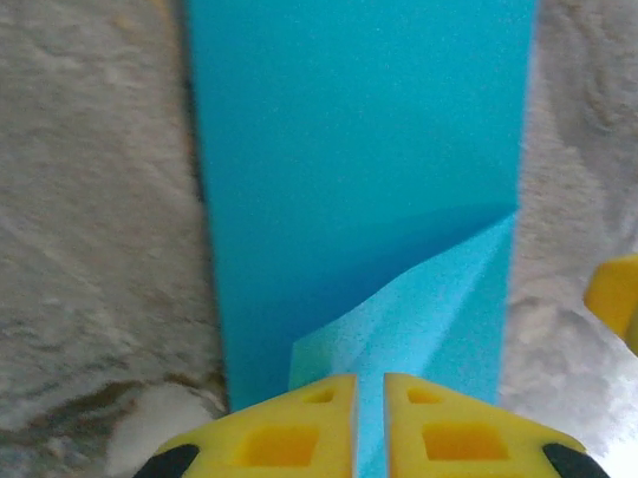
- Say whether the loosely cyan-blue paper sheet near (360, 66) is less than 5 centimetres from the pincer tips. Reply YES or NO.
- NO.
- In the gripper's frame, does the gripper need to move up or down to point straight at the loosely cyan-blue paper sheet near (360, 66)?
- Up.
